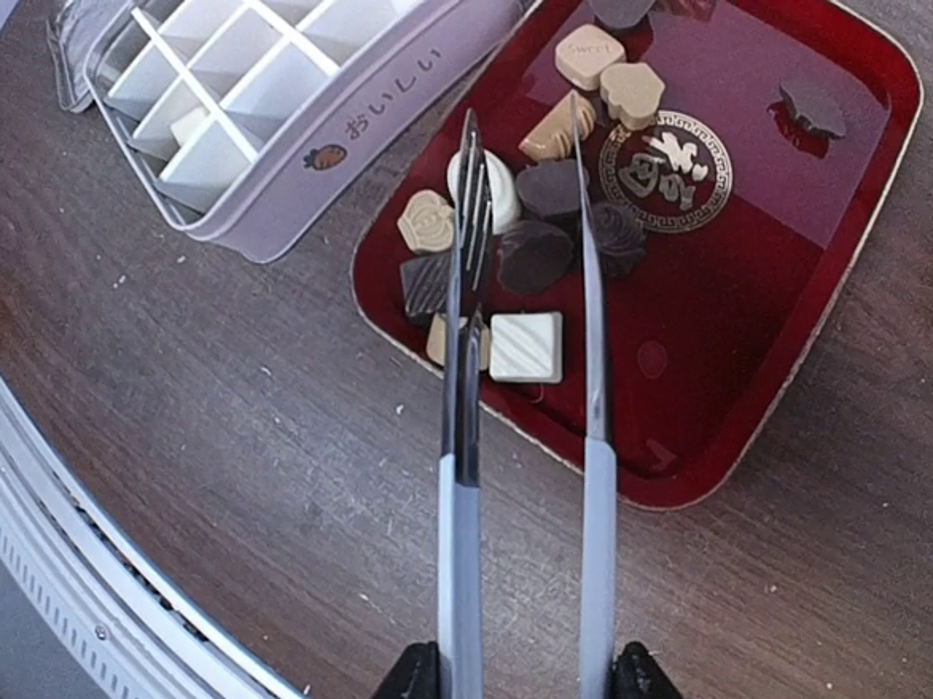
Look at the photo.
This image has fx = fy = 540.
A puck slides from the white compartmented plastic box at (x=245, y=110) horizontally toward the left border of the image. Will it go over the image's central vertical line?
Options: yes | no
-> no
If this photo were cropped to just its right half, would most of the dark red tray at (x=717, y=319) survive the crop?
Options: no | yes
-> yes
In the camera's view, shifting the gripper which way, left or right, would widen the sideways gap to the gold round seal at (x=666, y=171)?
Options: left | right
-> left
